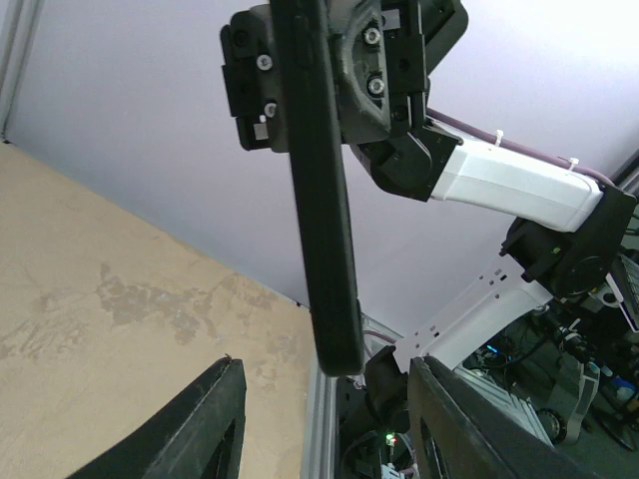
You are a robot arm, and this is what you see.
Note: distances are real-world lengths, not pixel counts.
(1) Please determine how far apart the spot at pixel column 116, row 369 and the spot at pixel column 379, row 267 are. Round it.
Solution: about 52 centimeters
(2) Please identify which of the spot at pixel column 379, row 267 and the spot at pixel column 297, row 357 is nearest the camera.
Solution: the spot at pixel column 297, row 357
(3) closer one? the spot at pixel column 516, row 295 / the spot at pixel column 517, row 27
Solution: the spot at pixel column 516, row 295
